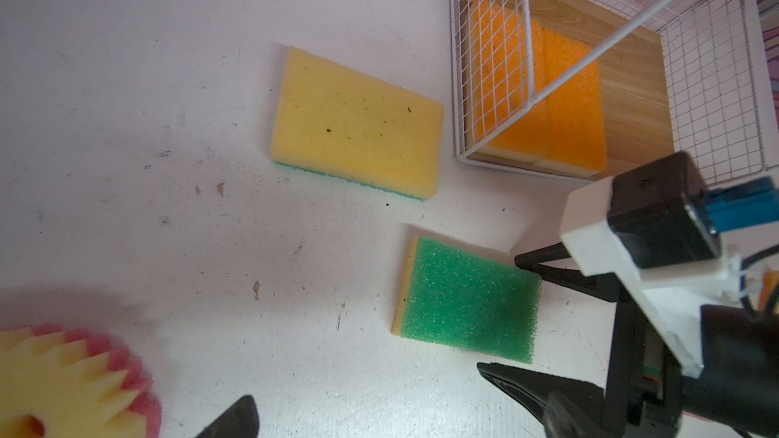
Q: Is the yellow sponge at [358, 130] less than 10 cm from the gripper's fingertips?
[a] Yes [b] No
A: [b] No
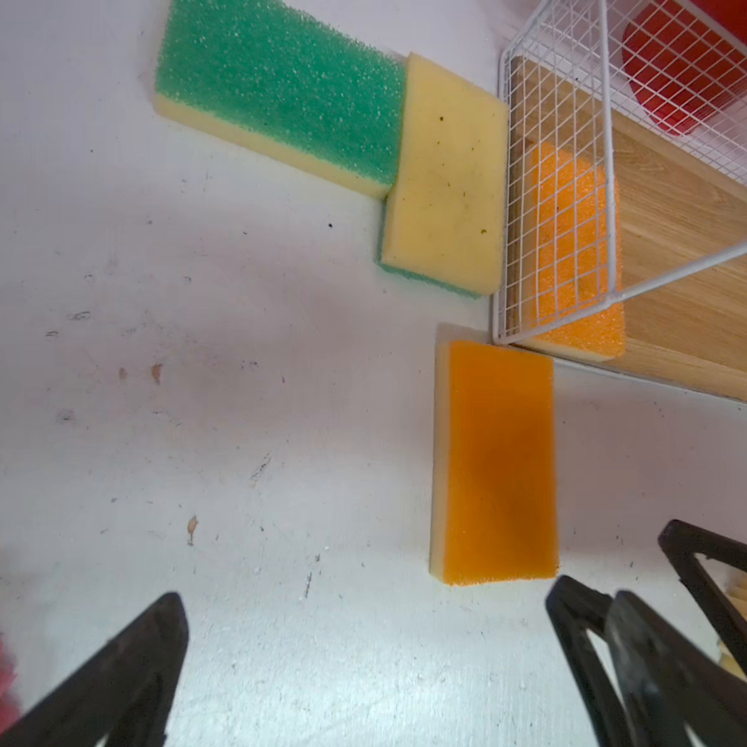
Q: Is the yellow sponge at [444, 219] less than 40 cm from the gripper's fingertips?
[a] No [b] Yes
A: [b] Yes
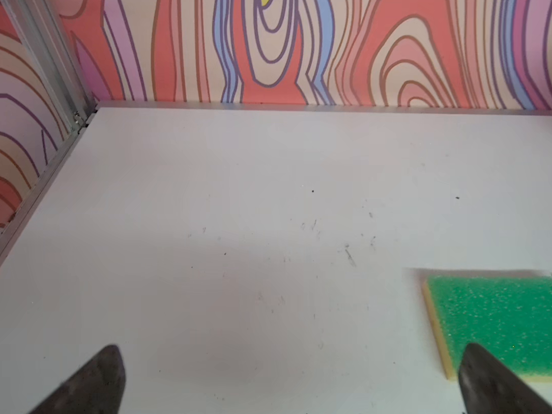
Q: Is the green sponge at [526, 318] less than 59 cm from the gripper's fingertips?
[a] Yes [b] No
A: [a] Yes
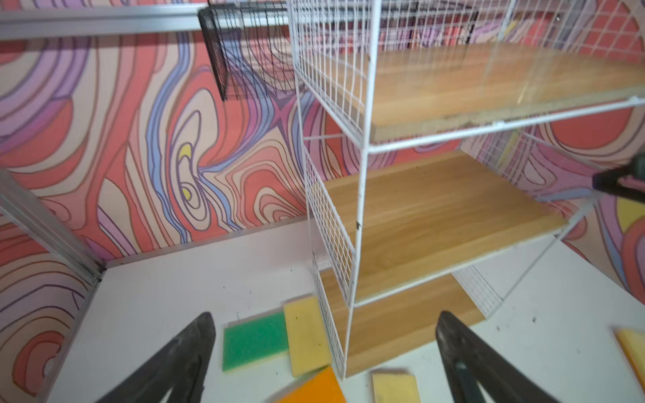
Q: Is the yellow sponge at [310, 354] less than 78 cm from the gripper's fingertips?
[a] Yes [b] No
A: [a] Yes
